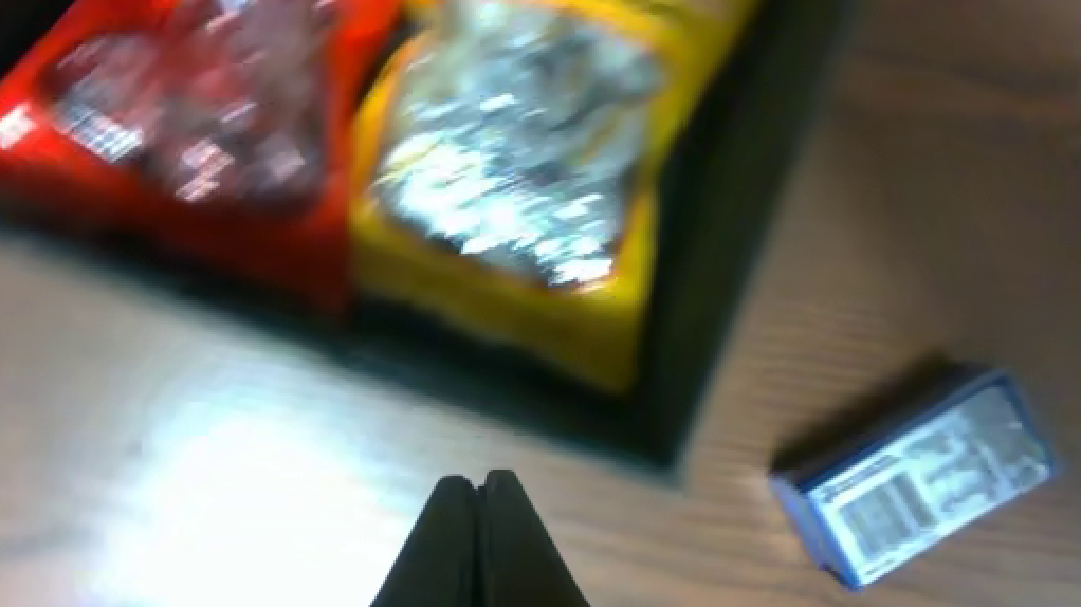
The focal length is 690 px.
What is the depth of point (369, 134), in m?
0.182
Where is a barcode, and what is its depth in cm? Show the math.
Location: (887, 485)
Edges: (854, 536), (920, 499)
Span in the image = √((920 − 854)² + (536 − 499)²) = 76 px
Real span ≈ 2.4 cm
Distance from the camera = focal length × real span / span in the image = 690 × 2.4 / 76 = 21.8 cm
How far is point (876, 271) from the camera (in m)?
0.233
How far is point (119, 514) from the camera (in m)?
0.226
